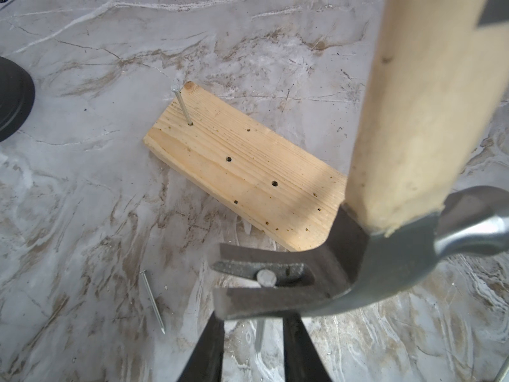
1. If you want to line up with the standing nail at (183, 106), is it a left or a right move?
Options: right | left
left
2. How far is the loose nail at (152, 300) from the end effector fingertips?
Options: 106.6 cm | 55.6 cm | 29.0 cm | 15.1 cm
15.1 cm
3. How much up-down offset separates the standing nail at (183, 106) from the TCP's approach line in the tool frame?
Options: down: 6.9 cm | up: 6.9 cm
up: 6.9 cm
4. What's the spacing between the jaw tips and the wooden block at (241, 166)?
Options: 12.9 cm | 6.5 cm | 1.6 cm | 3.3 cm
12.9 cm
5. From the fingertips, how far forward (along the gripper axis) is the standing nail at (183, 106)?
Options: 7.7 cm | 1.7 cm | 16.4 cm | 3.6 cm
16.4 cm
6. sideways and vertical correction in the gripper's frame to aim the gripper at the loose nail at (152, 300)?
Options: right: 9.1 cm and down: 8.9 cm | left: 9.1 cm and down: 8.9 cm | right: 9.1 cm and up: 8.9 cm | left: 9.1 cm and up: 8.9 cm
left: 9.1 cm and down: 8.9 cm
